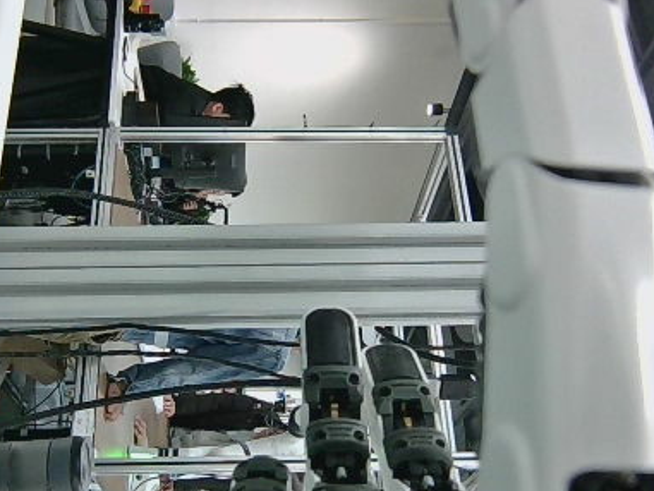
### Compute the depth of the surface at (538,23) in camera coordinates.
82 mm.

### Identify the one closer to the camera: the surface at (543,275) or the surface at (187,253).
The surface at (543,275).

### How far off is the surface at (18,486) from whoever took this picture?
856 mm.

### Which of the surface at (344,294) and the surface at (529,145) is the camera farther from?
The surface at (344,294).

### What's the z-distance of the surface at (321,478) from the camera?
194 mm.

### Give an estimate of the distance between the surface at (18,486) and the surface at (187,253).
533 mm.

